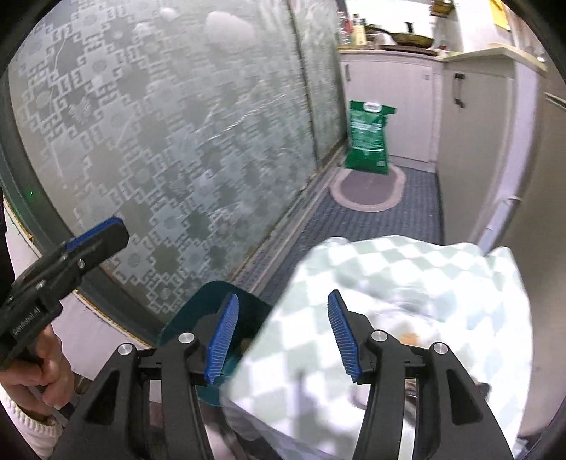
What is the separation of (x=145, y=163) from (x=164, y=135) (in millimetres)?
67

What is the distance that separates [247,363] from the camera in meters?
0.16

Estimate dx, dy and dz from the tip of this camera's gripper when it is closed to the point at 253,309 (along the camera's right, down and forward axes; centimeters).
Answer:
(-6.2, 11.3, 31.5)

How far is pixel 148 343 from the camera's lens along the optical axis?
1.218 feet

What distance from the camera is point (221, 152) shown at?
47.7cm

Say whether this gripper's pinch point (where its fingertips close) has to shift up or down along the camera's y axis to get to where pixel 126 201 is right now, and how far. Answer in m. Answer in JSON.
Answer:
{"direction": "up", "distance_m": 0.102}

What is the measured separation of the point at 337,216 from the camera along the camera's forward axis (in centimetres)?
94.3

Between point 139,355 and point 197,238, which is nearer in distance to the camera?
point 139,355

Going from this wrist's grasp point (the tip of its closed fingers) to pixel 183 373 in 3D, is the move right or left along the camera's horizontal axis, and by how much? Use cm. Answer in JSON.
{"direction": "left", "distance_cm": 3.4}

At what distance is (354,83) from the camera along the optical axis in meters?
0.95

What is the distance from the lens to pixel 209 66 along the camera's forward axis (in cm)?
35.4

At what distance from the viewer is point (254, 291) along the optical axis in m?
0.71

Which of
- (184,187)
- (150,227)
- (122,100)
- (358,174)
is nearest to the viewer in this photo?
(122,100)

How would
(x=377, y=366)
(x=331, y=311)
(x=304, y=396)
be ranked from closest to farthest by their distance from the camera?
(x=377, y=366) < (x=331, y=311) < (x=304, y=396)

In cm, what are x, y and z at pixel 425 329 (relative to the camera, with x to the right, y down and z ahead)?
(13.1, 8.3, 15.5)

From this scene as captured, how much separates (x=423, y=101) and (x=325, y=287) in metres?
1.23

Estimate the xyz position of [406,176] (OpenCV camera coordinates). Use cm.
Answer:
(72.4, -36.7, 108.0)

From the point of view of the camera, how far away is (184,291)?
0.48 metres

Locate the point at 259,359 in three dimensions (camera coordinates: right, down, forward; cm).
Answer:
(-2.0, 10.2, 16.2)

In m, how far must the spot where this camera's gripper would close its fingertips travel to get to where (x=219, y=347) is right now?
0.06

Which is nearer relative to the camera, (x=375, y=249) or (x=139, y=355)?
(x=139, y=355)

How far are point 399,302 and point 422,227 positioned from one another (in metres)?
0.80

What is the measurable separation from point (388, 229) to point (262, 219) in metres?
0.53

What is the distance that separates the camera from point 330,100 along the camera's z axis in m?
1.01

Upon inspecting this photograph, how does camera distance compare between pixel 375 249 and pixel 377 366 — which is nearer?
pixel 377 366

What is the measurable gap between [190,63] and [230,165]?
0.912ft

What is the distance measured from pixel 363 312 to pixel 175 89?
0.48m
